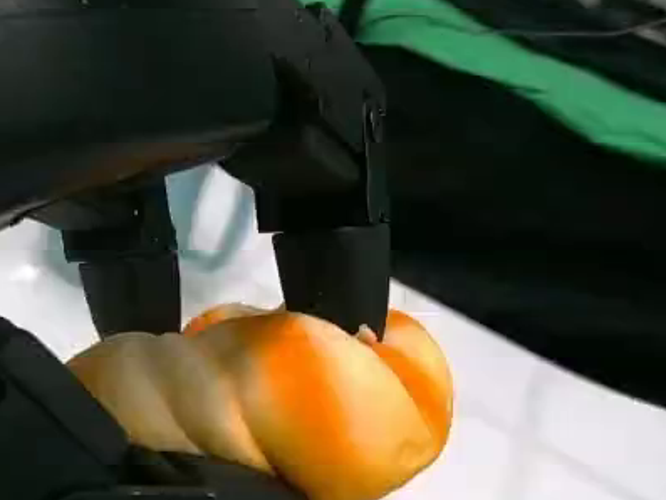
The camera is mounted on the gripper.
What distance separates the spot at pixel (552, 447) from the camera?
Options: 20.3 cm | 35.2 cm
35.2 cm

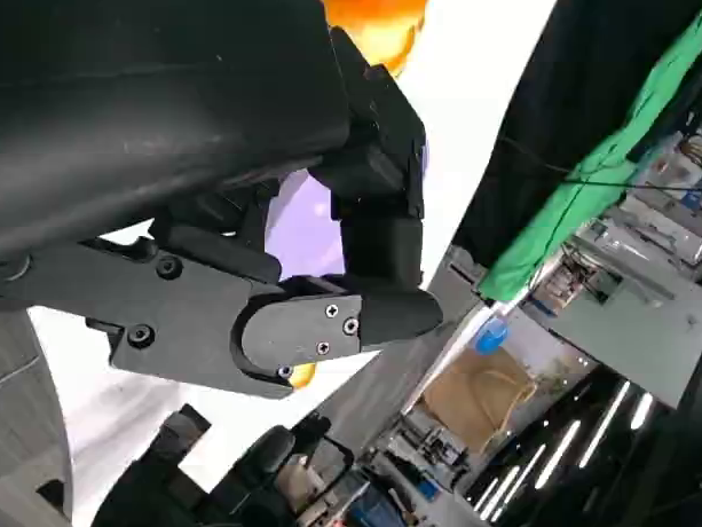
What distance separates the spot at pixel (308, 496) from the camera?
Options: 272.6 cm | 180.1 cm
180.1 cm

